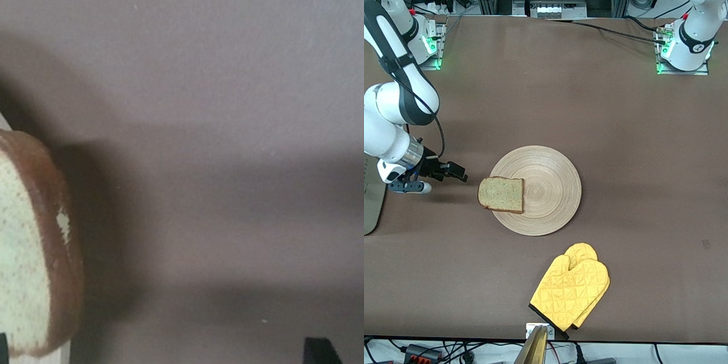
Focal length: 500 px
Of point (273, 272) and point (15, 26), the one nearer the lens is point (273, 272).
The distance from the camera to point (1, 197) comes out to 9 inches.
From where the picture was taken, point (52, 241) is about 8 inches away.
In camera coordinates, point (145, 199) has a depth of 10 inches.
The range from the camera to point (214, 122) is 10 inches.
The Euclidean distance from point (290, 150) to point (1, 197) measures 5 inches.
The estimated depth of point (290, 150) from the camera is 9 inches.
